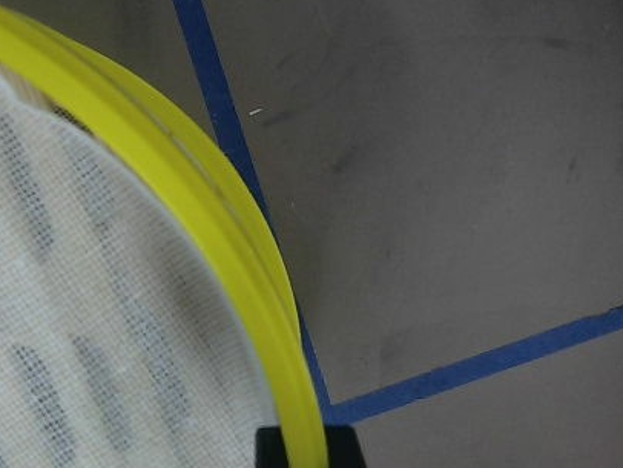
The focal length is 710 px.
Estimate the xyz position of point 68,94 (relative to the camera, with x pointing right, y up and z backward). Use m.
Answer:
(-0.041, 0.023, -0.115)

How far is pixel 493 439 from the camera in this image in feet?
0.988

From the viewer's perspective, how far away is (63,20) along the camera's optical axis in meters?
0.246

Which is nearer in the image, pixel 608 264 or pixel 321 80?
pixel 321 80

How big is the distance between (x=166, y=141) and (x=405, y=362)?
0.191 meters

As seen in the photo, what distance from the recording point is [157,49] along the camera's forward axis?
254 mm

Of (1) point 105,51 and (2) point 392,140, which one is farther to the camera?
(2) point 392,140

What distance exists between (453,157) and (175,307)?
15.7 cm

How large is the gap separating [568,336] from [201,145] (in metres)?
0.170

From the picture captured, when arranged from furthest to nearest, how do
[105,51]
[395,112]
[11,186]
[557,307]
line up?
[557,307] > [395,112] > [105,51] > [11,186]

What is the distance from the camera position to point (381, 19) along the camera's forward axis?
0.266 metres

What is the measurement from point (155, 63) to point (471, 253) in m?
0.143

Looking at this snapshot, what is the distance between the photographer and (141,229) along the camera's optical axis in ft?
0.496

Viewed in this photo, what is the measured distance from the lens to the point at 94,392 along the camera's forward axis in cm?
16.0

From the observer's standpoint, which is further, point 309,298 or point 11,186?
point 309,298

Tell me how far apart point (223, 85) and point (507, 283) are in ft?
0.450

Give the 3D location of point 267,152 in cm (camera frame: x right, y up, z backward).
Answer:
(-1.7, 3.1, -26.7)

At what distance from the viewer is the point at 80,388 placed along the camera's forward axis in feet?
0.524

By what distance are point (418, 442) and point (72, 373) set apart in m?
0.176

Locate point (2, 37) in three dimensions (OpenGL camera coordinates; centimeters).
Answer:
(-5.1, 3.3, -11.3)

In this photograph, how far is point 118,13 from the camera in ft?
0.818

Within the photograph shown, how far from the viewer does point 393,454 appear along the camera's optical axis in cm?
29.5

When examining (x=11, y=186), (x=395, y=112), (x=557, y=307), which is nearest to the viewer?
(x=11, y=186)
